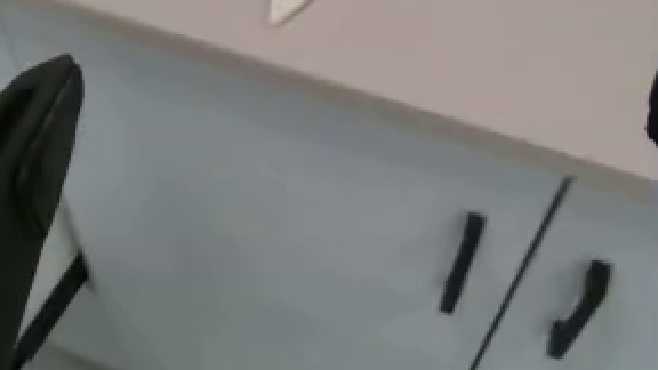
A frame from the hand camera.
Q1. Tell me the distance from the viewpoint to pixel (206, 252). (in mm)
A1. Roughly 679 millimeters from the viewpoint.

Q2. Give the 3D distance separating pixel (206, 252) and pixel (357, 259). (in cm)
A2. Estimated: 15.8 centimeters.

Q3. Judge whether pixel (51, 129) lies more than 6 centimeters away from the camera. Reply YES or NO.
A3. YES

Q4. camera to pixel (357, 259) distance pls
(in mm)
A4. Estimated at 595 millimeters.

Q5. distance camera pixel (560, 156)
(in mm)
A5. It's 403 millimeters away.

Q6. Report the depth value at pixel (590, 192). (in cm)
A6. Around 43.8 centimeters.

